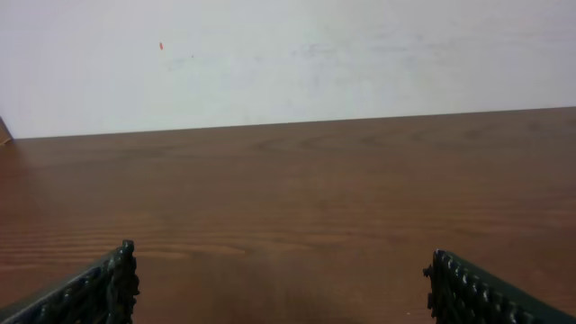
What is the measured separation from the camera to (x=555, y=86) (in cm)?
62.9

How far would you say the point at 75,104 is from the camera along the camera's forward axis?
0.576m

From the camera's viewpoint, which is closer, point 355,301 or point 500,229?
point 355,301

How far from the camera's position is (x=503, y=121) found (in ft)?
1.959

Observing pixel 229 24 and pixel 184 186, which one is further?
pixel 229 24

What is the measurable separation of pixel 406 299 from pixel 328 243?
3.78 inches

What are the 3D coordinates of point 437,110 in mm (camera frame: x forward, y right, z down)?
(638, 324, -114)

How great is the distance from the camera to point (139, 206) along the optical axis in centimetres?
39.7

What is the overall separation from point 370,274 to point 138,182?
360 mm

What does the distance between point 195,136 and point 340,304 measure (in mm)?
434

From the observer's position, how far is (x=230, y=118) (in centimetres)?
61.1

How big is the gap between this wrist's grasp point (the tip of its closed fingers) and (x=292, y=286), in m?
0.206

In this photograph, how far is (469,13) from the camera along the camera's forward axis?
54.5cm

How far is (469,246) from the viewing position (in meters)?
0.317

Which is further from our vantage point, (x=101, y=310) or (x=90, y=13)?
(x=90, y=13)

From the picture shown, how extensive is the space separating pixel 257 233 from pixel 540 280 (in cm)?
28.8

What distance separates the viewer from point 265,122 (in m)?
0.621

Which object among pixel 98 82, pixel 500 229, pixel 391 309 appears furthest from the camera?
pixel 98 82

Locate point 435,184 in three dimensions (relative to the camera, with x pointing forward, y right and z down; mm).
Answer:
(419, 209, 31)

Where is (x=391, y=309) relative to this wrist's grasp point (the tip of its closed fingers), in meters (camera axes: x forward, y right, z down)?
(0.164, 0.091, 0.097)

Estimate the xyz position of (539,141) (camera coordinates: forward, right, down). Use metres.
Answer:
(0.515, 0.444, -0.037)

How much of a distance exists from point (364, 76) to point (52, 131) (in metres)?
0.652

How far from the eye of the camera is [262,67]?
564mm

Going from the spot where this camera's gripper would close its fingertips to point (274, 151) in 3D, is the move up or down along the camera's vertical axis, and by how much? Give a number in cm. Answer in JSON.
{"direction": "up", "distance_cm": 5.3}

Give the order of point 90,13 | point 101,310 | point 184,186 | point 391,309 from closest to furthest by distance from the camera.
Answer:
point 101,310 → point 391,309 → point 184,186 → point 90,13

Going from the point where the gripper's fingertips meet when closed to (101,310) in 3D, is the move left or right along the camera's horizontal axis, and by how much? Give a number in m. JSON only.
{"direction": "left", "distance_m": 0.048}

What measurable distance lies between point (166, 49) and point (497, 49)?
2.120 feet
